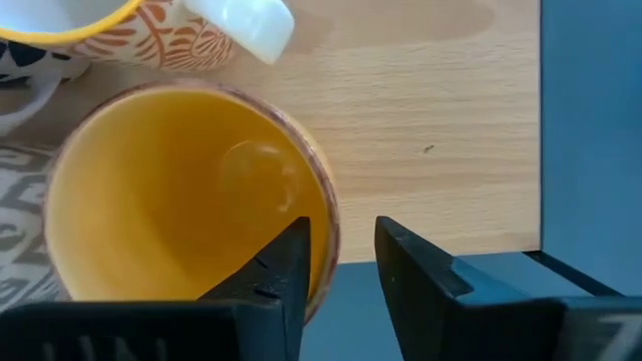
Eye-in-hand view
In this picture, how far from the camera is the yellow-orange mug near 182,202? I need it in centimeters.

14.8 cm

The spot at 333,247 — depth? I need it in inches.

3.9 in

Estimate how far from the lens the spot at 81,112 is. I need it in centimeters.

19.3 cm

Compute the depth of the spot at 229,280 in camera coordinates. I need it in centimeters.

6.4 cm

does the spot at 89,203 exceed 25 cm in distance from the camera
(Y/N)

N

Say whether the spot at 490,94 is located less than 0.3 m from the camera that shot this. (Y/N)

Y

